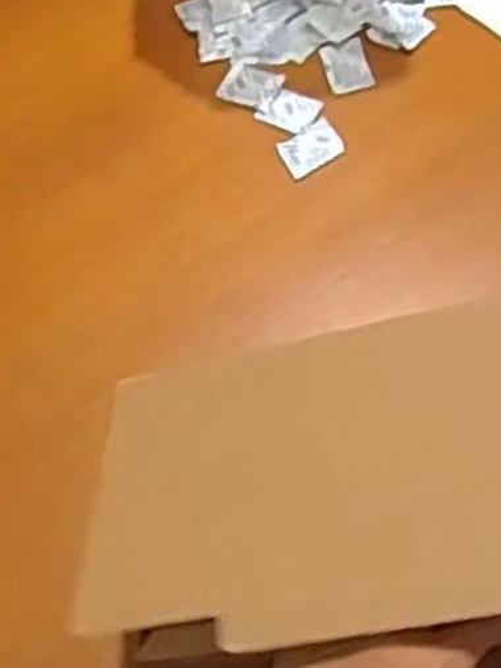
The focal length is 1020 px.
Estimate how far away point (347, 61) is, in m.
0.700
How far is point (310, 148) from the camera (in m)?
0.677
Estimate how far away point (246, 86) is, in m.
0.696
